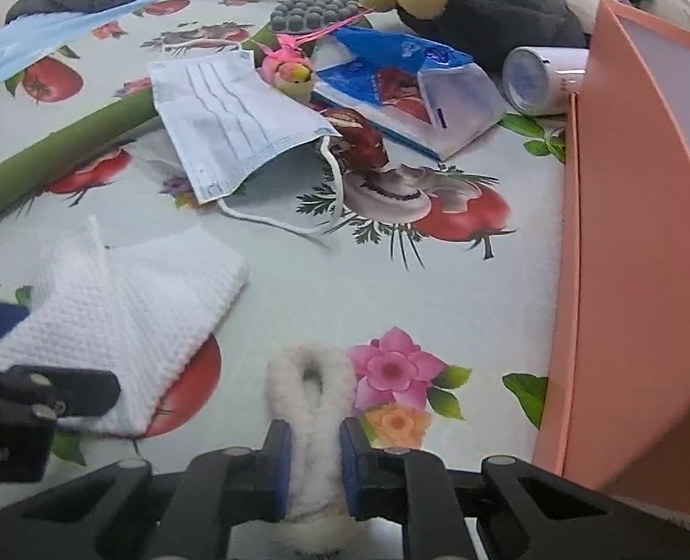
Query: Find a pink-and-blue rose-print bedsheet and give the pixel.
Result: no pink-and-blue rose-print bedsheet in view
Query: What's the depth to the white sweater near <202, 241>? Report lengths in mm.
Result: not found
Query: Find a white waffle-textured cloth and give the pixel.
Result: <148, 303>
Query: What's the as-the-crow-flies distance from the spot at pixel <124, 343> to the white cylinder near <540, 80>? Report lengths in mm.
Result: 349
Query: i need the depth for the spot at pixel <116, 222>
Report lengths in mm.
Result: 261
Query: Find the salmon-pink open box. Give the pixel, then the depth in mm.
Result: <646, 277>, 119 millimetres
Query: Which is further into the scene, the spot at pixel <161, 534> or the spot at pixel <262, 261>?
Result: spot at pixel <262, 261>
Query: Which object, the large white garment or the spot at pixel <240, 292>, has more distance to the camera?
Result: large white garment not found
